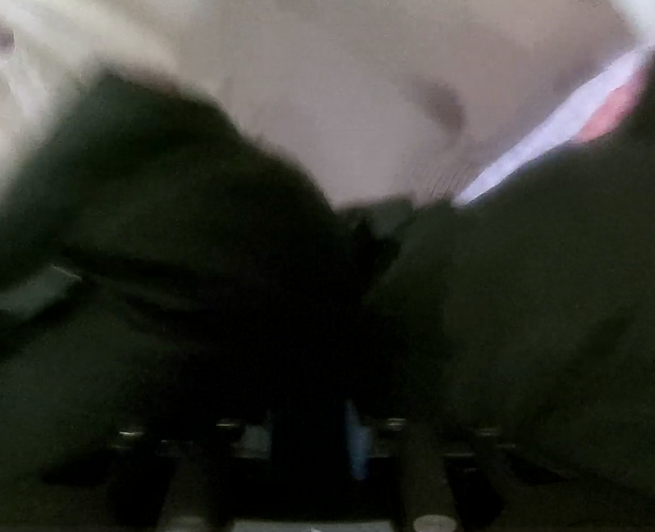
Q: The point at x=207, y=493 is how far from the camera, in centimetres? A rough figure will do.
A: 6 cm.
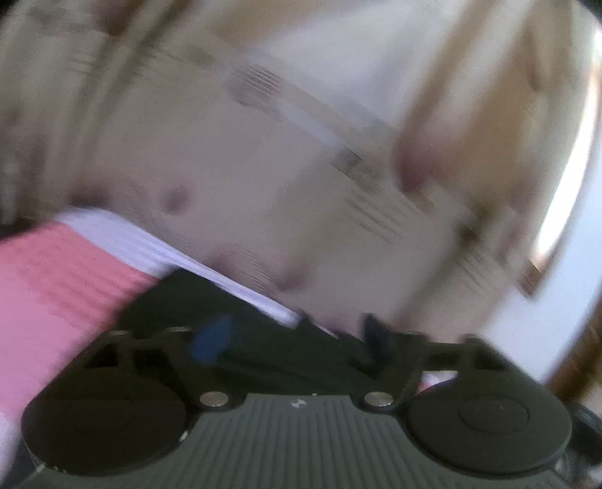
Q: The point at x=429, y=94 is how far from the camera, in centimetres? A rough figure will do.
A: 35 cm.
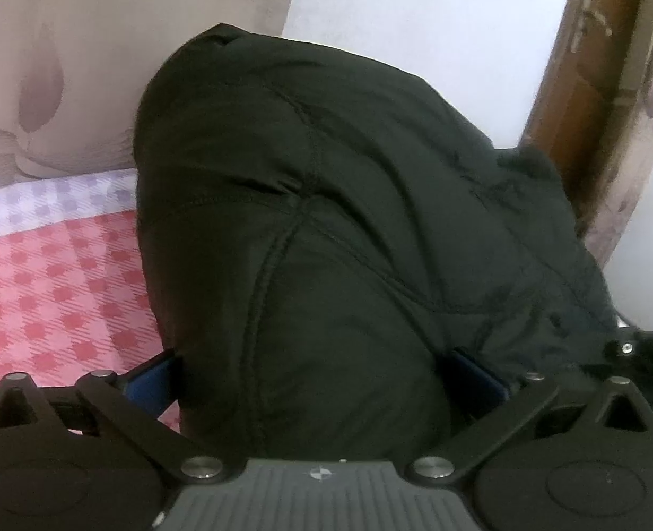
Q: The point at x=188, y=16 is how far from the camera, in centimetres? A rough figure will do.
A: 28 cm.
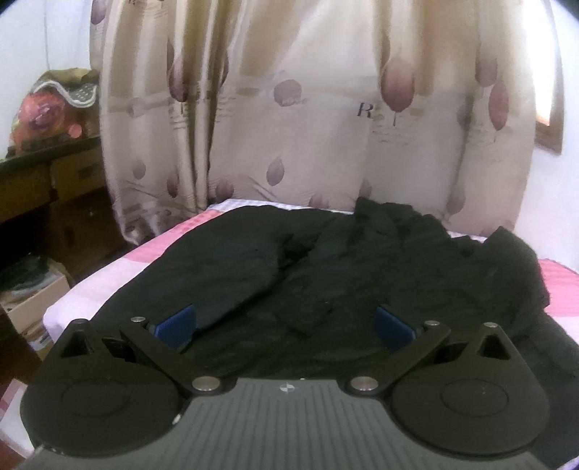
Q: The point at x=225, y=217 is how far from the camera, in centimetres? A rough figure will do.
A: 44 cm.
